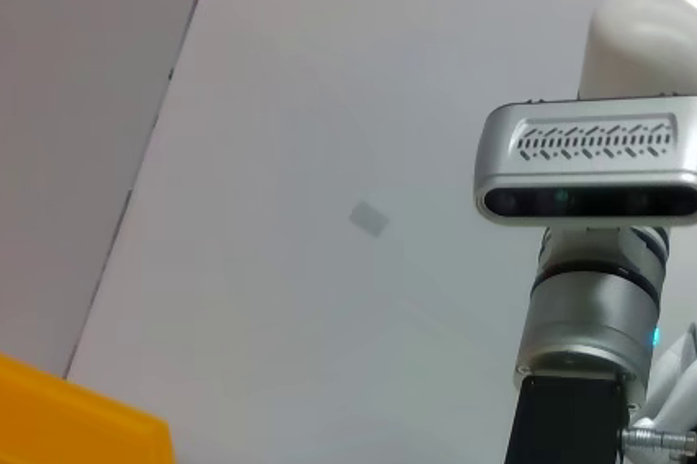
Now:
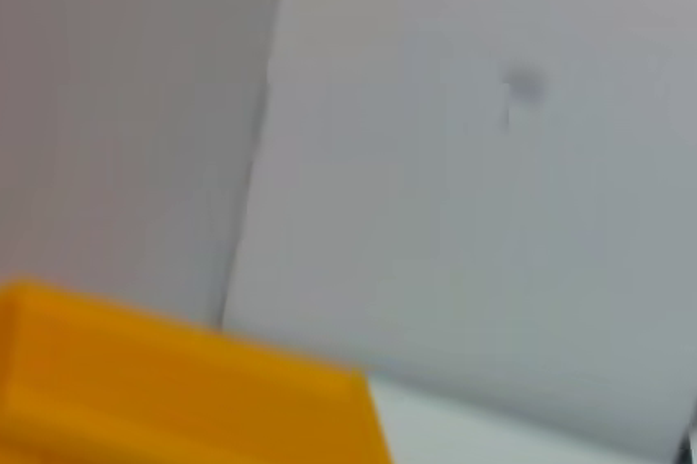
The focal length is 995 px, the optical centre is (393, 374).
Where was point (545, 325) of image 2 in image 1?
[393, 372]
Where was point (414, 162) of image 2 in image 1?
[280, 205]
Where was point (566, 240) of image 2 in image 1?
[418, 293]
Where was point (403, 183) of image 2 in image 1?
[268, 224]
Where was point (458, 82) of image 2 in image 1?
[328, 135]
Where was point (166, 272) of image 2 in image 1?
[18, 281]
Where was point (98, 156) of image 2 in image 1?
out of view
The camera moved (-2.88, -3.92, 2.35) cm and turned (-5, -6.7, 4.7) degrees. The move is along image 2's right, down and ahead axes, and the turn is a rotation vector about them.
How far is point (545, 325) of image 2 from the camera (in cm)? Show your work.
In image 1: (393, 372)
Lens distortion: small
Corrected for the turn = (393, 372) rotated by (5, 6.7, -4.7) degrees = (506, 280)
Disparity in y = 280 − 325 = -45 px
Pixels from centre = 280 − 374 = -94 px
Depth = (focal length × move down − pixels from centre × move ahead) ÷ disparity = (995 × (-3.92) − (-94) × 2.35) ÷ (-45) = (-3900.4 − (-220.9)) ÷ (-45) = -3679.5 ÷ (-45) = 81.8 cm
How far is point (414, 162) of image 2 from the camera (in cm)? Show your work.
In image 1: (280, 205)
Lens distortion: small
Corrected for the turn = (280, 205) rotated by (5, 6.7, -4.7) degrees = (379, 121)
Disparity in y = 121 − 162 = -41 px
Pixels from centre = 121 − 374 = -253 px
Depth = (focal length × move down − pixels from centre × move ahead) ÷ disparity = (995 × (-3.92) − (-253) × 2.35) ÷ (-41) = (-3900.4 − (-594.55)) ÷ (-41) = -3305.85 ÷ (-41) = 80.6 cm
